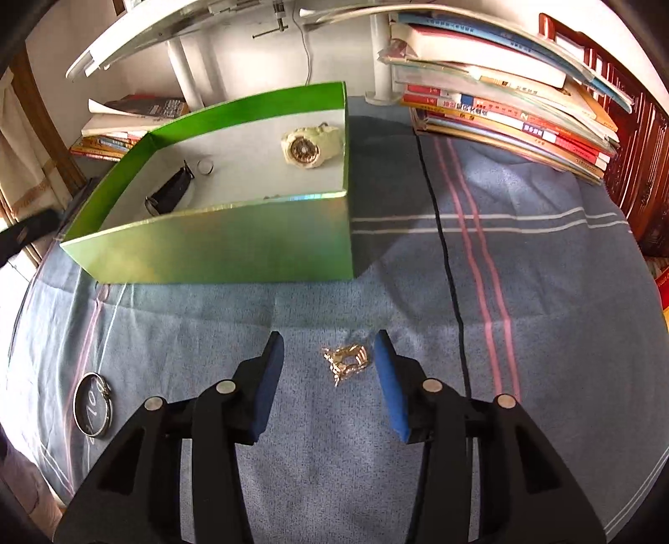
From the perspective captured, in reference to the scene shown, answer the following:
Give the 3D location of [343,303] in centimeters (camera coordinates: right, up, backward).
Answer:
(0.8, -1.9, -16.2)

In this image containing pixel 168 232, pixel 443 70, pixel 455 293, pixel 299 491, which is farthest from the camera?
pixel 443 70

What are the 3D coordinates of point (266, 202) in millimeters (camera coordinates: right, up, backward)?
(-29, 32, -112)

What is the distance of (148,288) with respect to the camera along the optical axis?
0.188m

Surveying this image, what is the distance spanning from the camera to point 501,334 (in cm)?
13.3

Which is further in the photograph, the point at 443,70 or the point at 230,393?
the point at 443,70

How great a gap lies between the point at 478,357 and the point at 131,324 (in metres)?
0.262

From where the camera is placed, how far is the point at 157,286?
0.620 ft

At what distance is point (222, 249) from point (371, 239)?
0.340ft

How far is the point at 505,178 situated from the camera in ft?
0.624

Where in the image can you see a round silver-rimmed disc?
(93, 409)

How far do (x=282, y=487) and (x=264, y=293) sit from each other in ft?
0.412

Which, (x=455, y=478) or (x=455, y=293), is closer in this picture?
(x=455, y=478)

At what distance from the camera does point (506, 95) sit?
0.533ft

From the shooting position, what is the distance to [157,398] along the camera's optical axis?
0.064m

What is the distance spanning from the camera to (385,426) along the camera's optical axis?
11.6cm

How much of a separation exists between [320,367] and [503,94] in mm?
289

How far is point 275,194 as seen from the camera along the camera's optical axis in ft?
0.746
